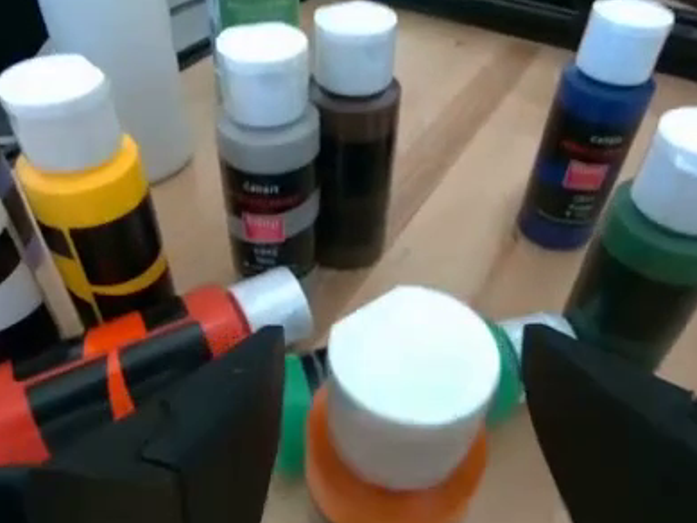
Along the tool's up/down axis, how far is the red bottle at (101, 380) from the gripper's pointing line? 1.4 in down
Estimate the distance between the fingertips and the upright orange bottle at (402, 407). 1.1 in
What's the approach distance from the fingertips to the red bottle at (101, 380)? 1.6 in
Operator check: the red bottle at (101, 380) left or right of TCP? Left
